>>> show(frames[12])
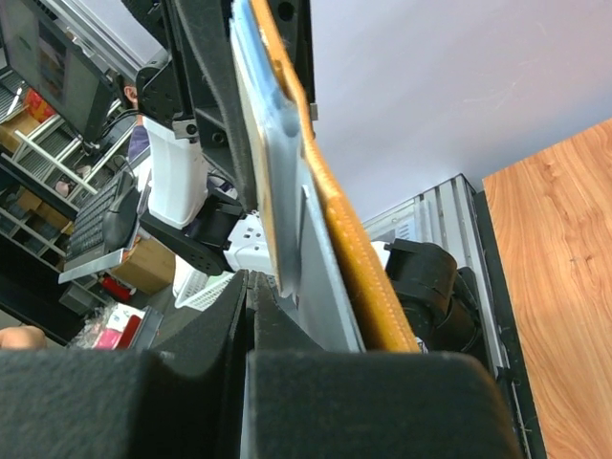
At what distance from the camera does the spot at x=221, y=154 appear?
21 centimetres.
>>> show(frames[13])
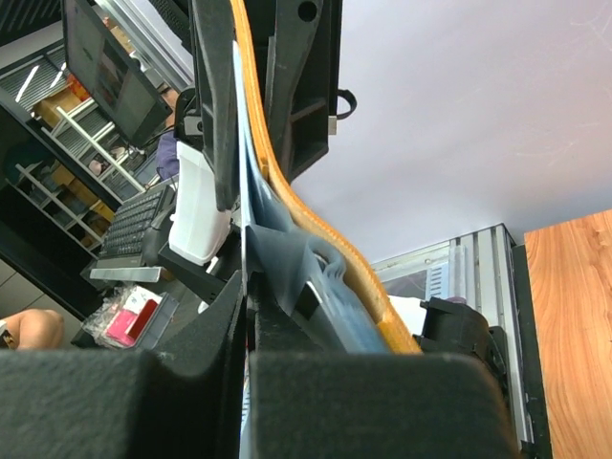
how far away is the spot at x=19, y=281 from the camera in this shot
354 centimetres.
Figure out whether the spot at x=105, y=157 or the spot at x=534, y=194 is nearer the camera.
The spot at x=534, y=194.
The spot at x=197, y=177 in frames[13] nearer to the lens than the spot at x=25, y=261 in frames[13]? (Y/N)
Y.
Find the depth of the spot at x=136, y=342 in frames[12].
335 centimetres.
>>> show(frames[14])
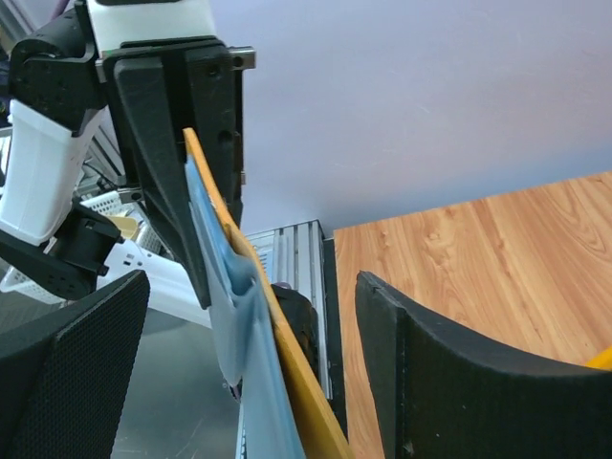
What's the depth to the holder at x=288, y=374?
13 centimetres.
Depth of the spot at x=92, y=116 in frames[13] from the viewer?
396 centimetres.
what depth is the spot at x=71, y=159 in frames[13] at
396 centimetres.
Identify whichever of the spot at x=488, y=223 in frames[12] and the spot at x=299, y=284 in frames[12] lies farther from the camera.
The spot at x=488, y=223 in frames[12].
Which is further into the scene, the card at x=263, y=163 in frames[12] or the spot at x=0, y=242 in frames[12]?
The spot at x=0, y=242 in frames[12].
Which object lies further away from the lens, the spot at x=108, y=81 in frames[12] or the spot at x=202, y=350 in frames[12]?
The spot at x=108, y=81 in frames[12].
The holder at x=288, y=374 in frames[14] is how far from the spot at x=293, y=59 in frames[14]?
56 centimetres.
